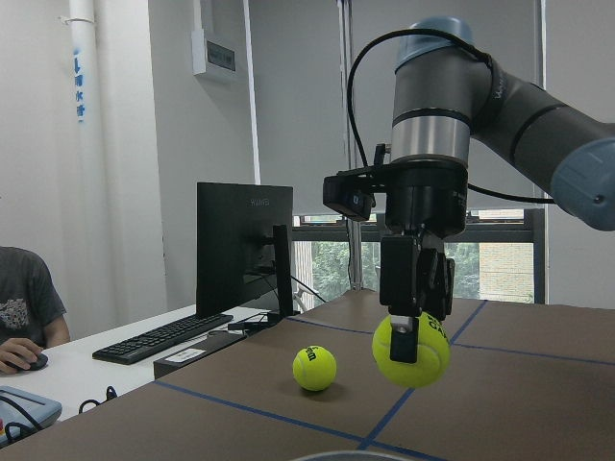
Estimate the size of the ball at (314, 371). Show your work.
Real size ~ 6.5 cm
Edges: (314, 346), (314, 390)
Size in pixels = 390 - 346 = 44 px
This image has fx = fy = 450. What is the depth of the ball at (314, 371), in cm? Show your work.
Distance from the camera = focal length * real size / size in pixels = 450 * 6.5 / 44 = 66.5 cm
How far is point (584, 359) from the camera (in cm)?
76.8
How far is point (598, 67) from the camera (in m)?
1.959
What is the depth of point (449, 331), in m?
0.955
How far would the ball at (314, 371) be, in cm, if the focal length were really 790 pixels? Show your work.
Distance from the camera = focal length * real size / size in pixels = 790 * 6.5 / 44 = 116.7 cm
